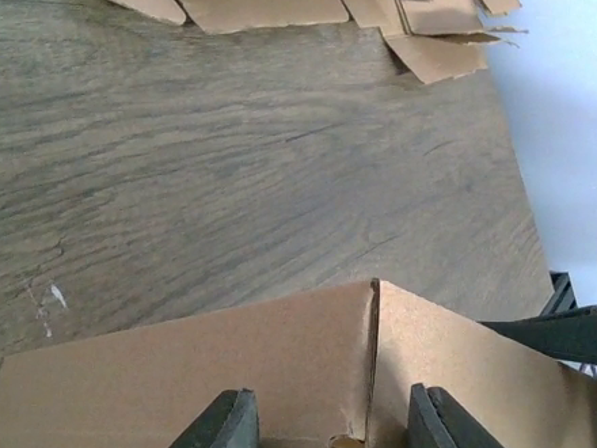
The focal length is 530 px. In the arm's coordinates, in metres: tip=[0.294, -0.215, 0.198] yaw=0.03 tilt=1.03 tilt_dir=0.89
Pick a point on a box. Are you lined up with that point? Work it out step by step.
Box: at (162, 398)
Where the gripper would land if it went straight down: (333, 419)
Error right in the image ≈ -0.002 m
Error up in the image ≈ 0.002 m
Image right, in the arm's axes = (cos(yaw), sin(yaw)) = (cos(0.03), sin(0.03)) = (1.000, 0.030)
Image up, in the arm's axes = (-sin(yaw), cos(yaw)) = (-0.030, 1.000)
Move = error right × image right + error up × image up = -0.002 × (1.000, 0.030) + 0.002 × (-0.030, 1.000) = (-0.002, 0.002) m
Target = tip + move = (0.294, -0.215) + (-0.002, 0.002) = (0.292, -0.213) m
Distance to move = √((-0.002)² + 0.002²) = 0.003 m
Lined up (within 0.02 m)? 0.003 < 0.02, so yes
